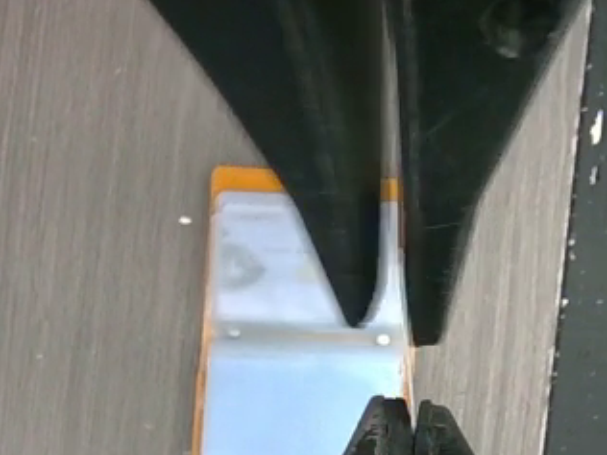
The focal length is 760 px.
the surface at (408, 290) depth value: 5.1 inches
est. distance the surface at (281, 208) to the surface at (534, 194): 5.0 inches
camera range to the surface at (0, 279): 15.4 inches
